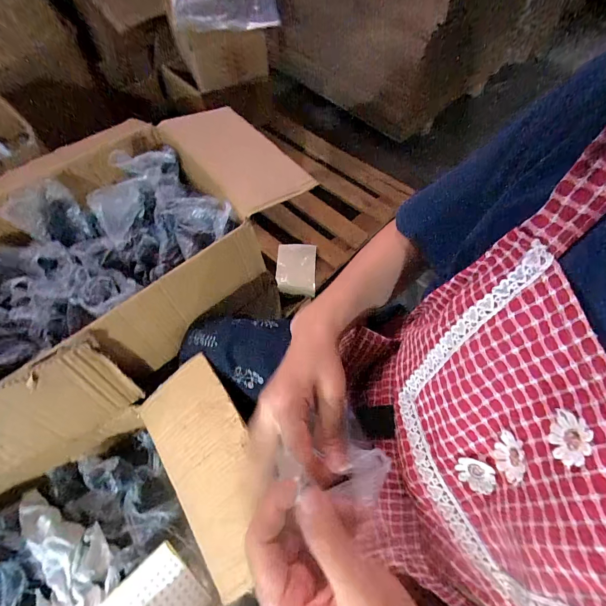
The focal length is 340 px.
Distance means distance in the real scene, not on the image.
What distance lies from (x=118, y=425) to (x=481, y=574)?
0.643 metres

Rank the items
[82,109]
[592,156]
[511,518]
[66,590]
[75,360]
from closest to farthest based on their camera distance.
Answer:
1. [592,156]
2. [511,518]
3. [75,360]
4. [66,590]
5. [82,109]

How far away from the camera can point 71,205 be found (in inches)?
28.35

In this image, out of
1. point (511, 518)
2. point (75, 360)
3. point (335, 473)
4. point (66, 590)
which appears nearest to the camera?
point (511, 518)

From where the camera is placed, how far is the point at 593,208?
18.6 cm

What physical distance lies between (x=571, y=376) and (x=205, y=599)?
636mm

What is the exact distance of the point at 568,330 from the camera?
0.189m

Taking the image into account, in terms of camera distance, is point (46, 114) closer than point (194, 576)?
No

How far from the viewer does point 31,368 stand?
1.555 ft

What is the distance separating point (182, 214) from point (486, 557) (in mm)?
699

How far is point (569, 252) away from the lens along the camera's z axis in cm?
19.5

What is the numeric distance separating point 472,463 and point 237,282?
20.64 inches

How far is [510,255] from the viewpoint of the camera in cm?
22.2

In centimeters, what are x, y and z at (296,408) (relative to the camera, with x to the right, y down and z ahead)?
(-0.5, 8.5, 27.0)

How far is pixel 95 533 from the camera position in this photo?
59.7cm

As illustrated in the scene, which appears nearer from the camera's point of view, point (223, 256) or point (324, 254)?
point (223, 256)

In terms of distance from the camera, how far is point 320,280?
109.4 cm

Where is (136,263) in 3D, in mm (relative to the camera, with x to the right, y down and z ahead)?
(-364, -87, 731)

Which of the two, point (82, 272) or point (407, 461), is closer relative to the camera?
point (407, 461)

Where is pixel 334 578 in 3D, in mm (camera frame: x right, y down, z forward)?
(17, 153, 186)

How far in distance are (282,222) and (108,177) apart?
23.33 inches

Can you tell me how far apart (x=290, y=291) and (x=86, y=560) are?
748 millimetres

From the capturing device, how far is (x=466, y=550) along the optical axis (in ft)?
0.769
